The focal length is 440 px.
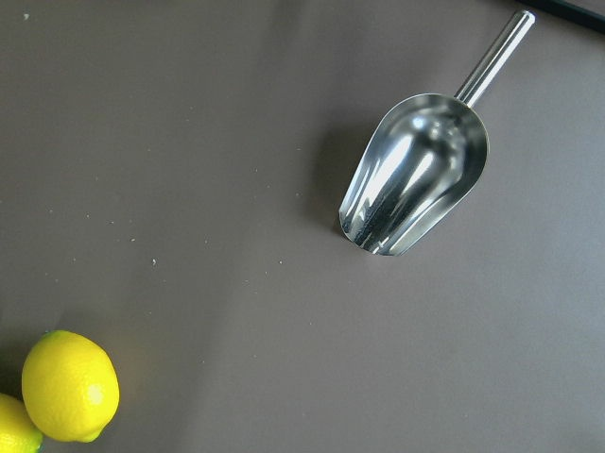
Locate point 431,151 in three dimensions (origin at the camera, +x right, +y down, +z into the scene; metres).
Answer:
(0.114, -0.066, 0.388)

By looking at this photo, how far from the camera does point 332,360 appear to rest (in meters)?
0.40

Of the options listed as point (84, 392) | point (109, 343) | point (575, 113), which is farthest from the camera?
point (575, 113)

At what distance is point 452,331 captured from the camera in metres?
0.40

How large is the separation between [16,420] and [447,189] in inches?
15.76

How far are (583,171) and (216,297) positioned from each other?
0.36 m

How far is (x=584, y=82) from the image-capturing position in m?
0.42

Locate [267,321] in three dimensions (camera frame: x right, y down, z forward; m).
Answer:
(-0.032, 0.087, 0.394)

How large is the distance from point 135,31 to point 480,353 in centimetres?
43.6

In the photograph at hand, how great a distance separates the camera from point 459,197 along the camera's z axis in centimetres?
37.4

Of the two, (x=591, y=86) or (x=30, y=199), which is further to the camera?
(x=591, y=86)

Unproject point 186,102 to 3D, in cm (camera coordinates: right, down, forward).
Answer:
(-10.8, -11.3, 40.2)

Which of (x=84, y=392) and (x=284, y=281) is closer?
(x=84, y=392)

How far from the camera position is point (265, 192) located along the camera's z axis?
1.315ft

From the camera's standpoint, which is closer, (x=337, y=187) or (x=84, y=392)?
(x=84, y=392)

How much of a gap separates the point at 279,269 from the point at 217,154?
0.12m

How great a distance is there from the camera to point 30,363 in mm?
335

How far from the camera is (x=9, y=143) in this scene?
392 millimetres

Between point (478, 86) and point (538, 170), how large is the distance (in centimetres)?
11.0

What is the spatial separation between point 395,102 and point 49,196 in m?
0.33

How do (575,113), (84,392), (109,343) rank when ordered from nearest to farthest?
(84,392) → (109,343) → (575,113)

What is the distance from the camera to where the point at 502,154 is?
0.41 m

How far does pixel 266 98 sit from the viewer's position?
0.41 metres
